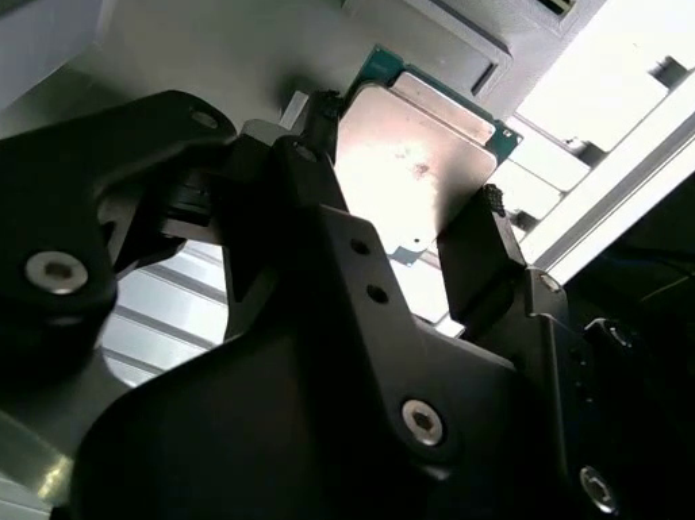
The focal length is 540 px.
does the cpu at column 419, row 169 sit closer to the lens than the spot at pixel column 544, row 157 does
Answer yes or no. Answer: Yes
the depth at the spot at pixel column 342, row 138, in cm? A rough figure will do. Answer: Depth: 14cm.
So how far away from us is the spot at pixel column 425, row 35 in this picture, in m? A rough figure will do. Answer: The depth is 0.18m.
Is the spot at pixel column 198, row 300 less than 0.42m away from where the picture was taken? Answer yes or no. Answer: Yes
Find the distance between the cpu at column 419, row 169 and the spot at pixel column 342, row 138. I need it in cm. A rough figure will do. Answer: Roughly 2cm.
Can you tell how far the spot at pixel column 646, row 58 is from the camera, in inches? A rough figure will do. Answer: That's 8in.
